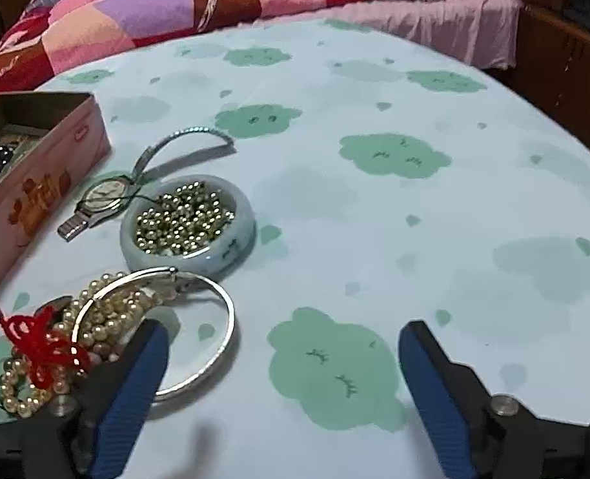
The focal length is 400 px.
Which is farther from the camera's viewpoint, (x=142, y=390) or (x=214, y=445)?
(x=214, y=445)

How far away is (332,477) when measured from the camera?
0.116 meters

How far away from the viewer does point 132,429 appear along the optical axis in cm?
8.2

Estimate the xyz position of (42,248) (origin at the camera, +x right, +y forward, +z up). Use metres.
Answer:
(-0.151, 0.204, -0.006)

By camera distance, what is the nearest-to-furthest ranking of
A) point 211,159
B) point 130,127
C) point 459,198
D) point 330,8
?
point 459,198, point 211,159, point 130,127, point 330,8

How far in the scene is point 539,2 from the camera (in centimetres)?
109.0

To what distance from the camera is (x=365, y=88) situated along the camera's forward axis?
296mm

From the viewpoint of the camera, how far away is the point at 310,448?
0.125m

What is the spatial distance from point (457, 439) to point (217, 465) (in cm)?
8.7

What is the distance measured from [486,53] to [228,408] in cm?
144.7

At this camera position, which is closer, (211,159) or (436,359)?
(436,359)

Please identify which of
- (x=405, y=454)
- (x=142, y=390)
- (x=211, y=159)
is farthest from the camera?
(x=211, y=159)

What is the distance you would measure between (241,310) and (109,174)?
0.501 ft

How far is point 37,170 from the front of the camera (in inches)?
8.05

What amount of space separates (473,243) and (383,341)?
0.072 metres

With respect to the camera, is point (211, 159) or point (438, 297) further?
point (211, 159)

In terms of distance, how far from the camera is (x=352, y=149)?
0.244 meters

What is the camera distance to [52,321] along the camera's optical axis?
14.9cm

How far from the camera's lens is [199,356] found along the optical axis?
6.10 inches

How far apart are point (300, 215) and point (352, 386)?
0.098 m

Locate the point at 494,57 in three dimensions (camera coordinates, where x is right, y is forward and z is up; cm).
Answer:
(73.4, 120.1, 65.2)

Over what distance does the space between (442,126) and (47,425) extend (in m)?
0.269

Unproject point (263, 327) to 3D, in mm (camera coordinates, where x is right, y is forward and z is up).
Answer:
(-13, 163, -37)
